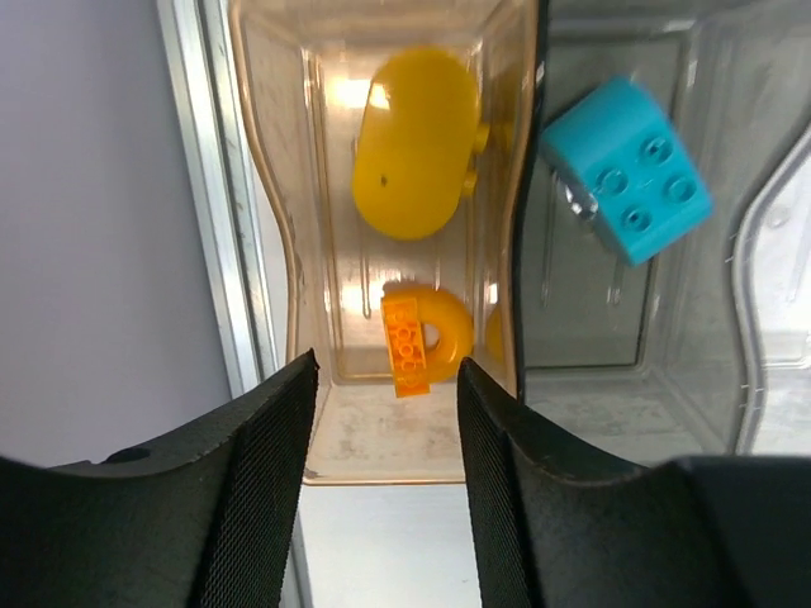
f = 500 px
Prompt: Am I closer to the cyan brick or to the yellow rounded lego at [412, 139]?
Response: That would be the yellow rounded lego.

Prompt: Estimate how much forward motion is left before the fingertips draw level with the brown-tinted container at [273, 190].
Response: 4.4 centimeters from the fingertips.

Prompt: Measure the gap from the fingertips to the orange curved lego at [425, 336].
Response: I estimate 7.9 centimeters.

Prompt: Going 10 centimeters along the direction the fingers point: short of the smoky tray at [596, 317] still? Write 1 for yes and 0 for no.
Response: 0

